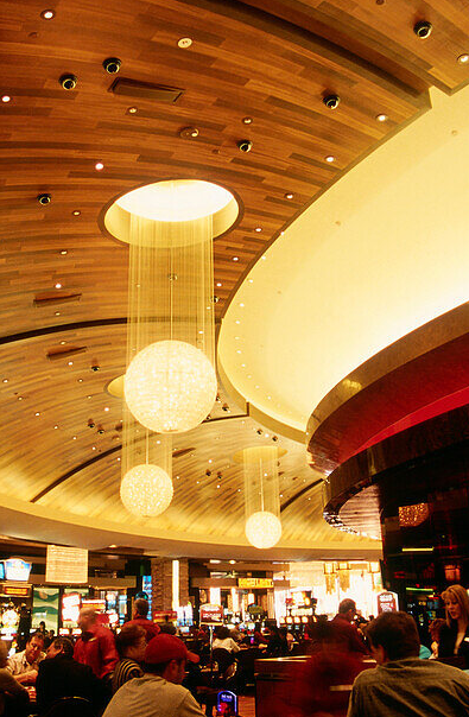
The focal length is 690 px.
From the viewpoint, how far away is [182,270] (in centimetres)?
849

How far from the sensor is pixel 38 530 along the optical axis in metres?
18.3

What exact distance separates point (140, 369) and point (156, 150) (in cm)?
202

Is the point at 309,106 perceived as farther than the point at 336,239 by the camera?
No

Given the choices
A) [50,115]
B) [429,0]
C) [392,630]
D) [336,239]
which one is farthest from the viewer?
[336,239]

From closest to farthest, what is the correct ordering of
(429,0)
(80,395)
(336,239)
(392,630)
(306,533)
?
(392,630), (429,0), (336,239), (80,395), (306,533)

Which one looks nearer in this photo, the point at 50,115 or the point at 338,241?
the point at 50,115

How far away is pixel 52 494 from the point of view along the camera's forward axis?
56.4 ft

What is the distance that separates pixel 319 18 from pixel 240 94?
99 cm

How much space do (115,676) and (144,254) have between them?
486cm

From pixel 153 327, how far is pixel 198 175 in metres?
3.89

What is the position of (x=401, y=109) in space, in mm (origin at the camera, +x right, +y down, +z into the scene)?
(1355, -2013, 5635)

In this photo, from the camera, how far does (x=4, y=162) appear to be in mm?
6160

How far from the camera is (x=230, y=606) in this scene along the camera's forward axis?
30101 mm

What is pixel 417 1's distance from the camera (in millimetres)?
4576

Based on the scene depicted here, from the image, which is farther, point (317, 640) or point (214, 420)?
point (214, 420)

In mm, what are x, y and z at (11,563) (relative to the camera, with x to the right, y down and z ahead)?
(-6332, 5811, 19522)

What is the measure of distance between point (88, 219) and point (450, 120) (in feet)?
12.2

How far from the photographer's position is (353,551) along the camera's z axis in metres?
28.8

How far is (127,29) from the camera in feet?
15.7

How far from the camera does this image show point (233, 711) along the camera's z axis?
3.96 metres

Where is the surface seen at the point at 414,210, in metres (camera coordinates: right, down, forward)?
(1.82, -1.49, 7.01)

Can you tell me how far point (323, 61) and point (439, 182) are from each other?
205 centimetres
